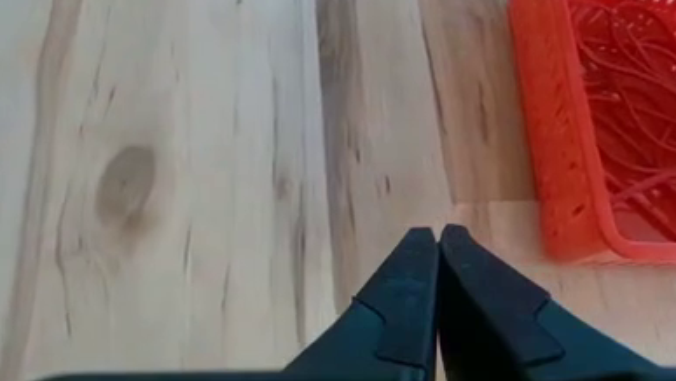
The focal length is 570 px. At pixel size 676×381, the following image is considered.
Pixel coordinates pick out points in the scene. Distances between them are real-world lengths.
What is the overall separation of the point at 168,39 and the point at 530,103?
13.9 cm

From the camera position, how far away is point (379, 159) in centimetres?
20.6

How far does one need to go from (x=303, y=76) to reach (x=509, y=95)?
0.08 m

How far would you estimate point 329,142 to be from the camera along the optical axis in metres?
0.21

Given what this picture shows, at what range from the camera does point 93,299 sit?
17.7 centimetres

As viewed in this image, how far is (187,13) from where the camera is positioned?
22.1 cm

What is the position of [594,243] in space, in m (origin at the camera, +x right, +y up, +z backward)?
(0.073, -0.015, -0.155)

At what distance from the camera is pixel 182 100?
0.21 meters

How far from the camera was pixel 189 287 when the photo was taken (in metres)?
0.18

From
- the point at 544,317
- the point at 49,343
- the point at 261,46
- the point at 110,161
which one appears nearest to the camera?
the point at 544,317

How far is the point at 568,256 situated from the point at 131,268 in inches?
5.49

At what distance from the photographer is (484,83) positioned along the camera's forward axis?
0.740 feet

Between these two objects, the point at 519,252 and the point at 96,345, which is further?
the point at 519,252

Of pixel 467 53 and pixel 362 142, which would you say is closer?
pixel 362 142

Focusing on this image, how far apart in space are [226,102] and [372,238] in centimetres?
7.2

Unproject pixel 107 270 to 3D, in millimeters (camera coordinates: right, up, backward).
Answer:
(-69, -24, -181)

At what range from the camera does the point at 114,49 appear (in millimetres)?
211

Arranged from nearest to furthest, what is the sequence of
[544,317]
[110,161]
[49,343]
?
1. [544,317]
2. [49,343]
3. [110,161]

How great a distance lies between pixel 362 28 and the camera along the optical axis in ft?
0.75

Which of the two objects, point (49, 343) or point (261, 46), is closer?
point (49, 343)

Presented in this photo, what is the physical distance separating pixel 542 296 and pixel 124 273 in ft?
0.46

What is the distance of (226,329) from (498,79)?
14.1cm

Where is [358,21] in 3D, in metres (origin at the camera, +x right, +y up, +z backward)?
(0.009, 0.069, -0.229)
